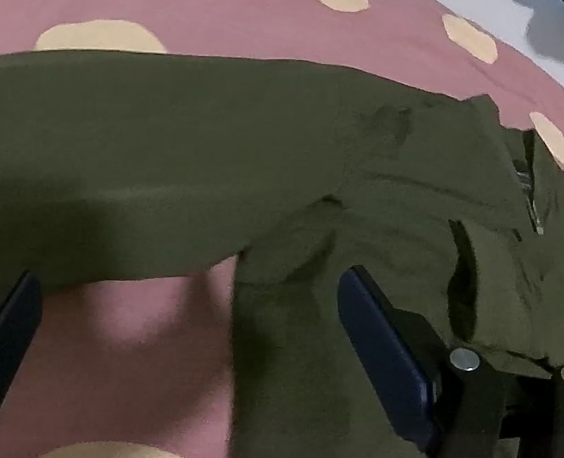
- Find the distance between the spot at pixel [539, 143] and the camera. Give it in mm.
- From the lens, the spot at pixel [539, 143] is about 455 millimeters away.
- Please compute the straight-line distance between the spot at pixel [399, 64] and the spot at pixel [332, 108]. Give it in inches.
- The distance from the spot at pixel [399, 64] to the spot at pixel [332, 108] is 6.6 inches.
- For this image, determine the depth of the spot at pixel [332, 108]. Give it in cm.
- The z-distance from the camera to the spot at pixel [332, 108] is 31.3 centimeters.
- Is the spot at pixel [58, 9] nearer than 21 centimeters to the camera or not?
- No
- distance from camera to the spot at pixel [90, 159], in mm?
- The camera sees the spot at pixel [90, 159] at a depth of 201 millimeters.
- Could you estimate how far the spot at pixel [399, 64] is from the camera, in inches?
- The spot at pixel [399, 64] appears at a camera distance of 16.8 inches.
